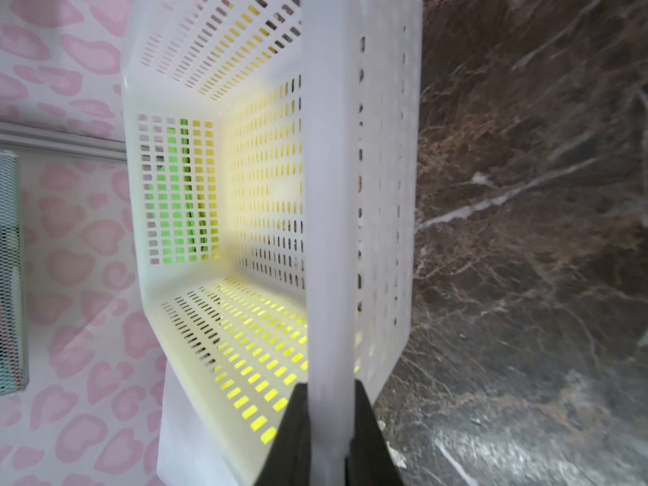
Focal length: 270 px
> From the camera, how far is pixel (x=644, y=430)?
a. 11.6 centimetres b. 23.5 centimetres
a.
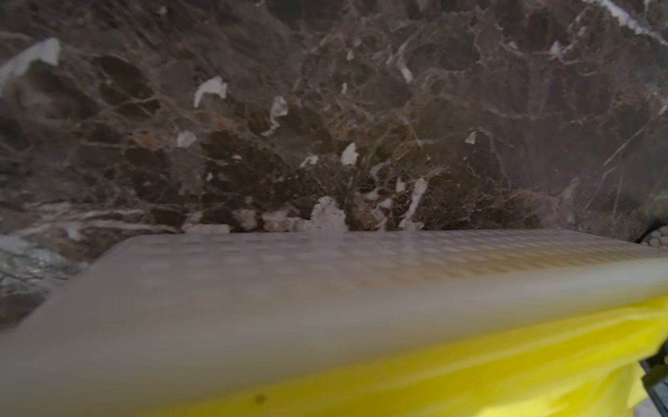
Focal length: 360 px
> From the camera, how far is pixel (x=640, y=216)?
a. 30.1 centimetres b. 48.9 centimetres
a.
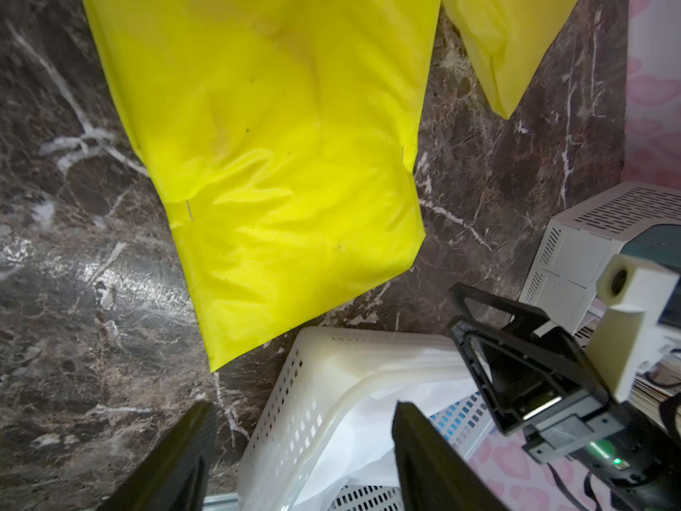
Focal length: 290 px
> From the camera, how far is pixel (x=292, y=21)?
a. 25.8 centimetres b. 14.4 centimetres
b.
